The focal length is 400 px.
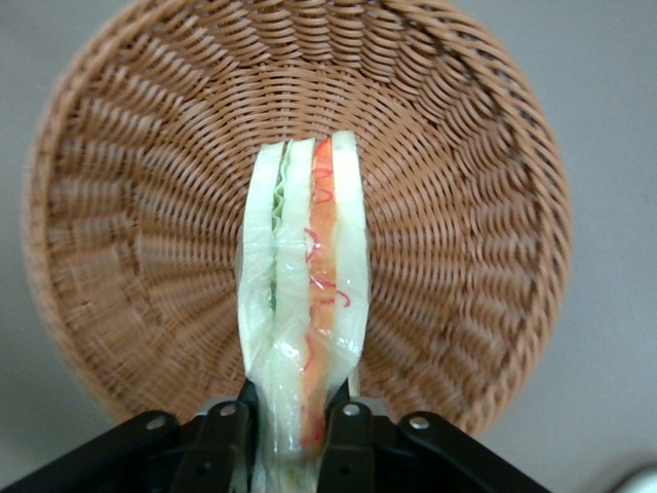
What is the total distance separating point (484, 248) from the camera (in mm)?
237

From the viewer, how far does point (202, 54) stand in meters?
0.220

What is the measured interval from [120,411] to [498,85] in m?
0.274

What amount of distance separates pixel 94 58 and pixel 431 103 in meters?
0.177

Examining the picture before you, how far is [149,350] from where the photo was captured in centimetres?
26.0

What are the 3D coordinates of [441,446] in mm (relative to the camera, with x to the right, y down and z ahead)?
(28, 49, 99)

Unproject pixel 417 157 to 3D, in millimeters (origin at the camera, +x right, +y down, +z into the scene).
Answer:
(51, -56, 237)

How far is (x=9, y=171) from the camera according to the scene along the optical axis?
0.881 feet

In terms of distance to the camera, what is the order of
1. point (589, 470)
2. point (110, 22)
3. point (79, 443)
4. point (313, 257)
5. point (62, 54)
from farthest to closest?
point (79, 443) > point (589, 470) > point (62, 54) > point (110, 22) > point (313, 257)

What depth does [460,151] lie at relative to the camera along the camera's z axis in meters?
0.232

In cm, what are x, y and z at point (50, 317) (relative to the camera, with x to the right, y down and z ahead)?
(-16.2, 3.8, 22.8)

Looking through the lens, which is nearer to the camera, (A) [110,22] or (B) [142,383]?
(A) [110,22]

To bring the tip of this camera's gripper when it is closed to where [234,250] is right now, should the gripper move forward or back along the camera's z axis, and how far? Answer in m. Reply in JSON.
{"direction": "forward", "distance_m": 0.094}

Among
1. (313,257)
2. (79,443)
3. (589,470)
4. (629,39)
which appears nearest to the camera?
(313,257)

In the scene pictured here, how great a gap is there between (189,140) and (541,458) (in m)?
0.327

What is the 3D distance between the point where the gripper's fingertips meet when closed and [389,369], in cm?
11.4

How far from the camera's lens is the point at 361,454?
3.57 inches

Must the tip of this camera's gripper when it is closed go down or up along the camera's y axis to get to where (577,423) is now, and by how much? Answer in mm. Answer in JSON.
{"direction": "down", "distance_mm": 69}

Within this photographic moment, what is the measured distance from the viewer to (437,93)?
21.3 centimetres

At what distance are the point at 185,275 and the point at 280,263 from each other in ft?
0.466

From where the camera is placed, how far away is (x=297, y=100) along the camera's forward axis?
237 mm

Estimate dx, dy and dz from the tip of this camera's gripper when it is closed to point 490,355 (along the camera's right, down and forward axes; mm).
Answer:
(101, 6, 60)

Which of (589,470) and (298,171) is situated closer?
(298,171)

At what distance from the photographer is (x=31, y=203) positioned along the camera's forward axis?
217mm

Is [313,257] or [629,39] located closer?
[313,257]

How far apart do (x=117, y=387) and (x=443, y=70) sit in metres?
0.260

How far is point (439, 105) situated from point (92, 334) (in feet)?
0.803
